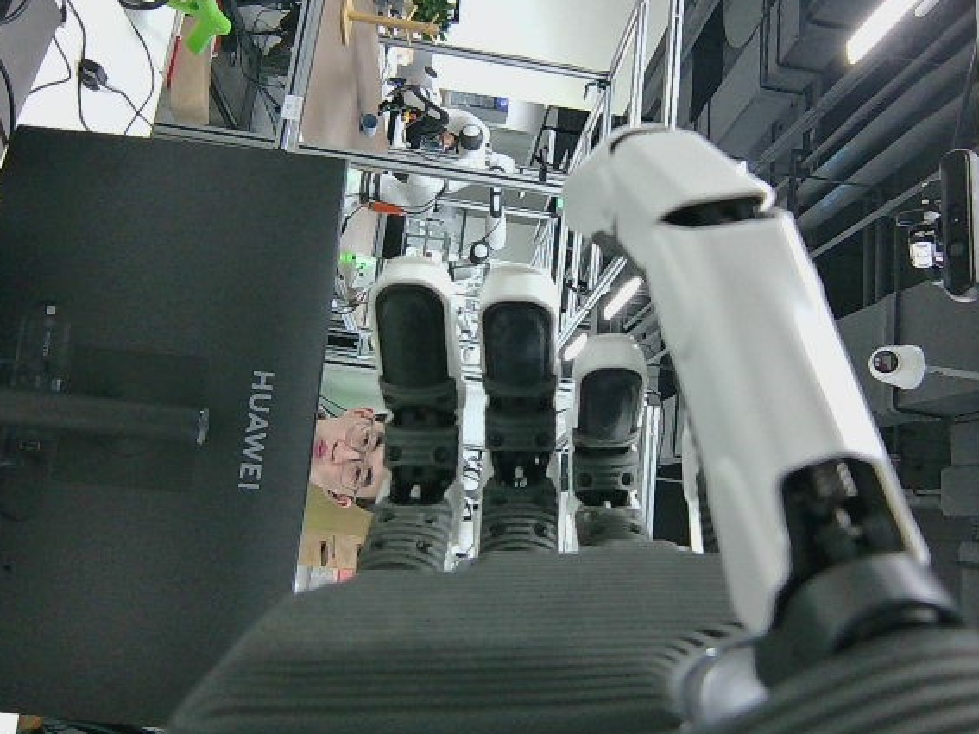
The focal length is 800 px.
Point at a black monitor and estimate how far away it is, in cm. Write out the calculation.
Position in the image: (185, 256)
Edges: (116, 720), (172, 139)
Size in pixels = sqrt((172 - 116)^2 + (720 - 139)^2) = 584 px
Real size ≈ 52.6 cm
Depth = focal length * real size / size in pixels = 800 * 52.6 / 584 = 72.1 cm
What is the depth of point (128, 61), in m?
1.21
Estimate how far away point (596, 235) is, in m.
0.15
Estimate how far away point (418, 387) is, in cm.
19.0
